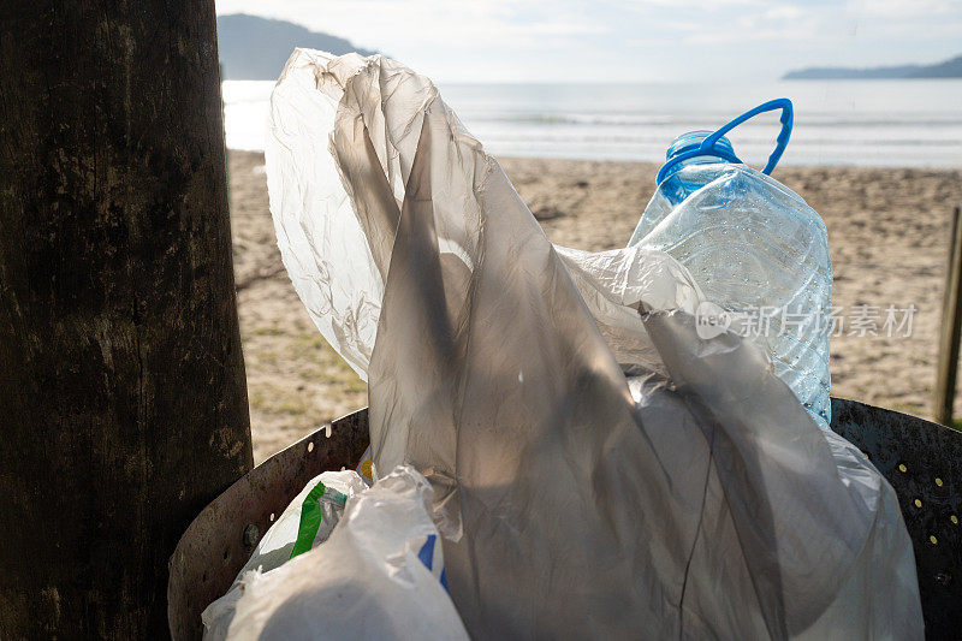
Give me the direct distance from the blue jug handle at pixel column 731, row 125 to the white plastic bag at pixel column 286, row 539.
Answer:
47.1 cm.
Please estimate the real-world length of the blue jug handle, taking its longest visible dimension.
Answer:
12.0 cm.
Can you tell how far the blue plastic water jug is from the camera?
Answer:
92.8 cm.
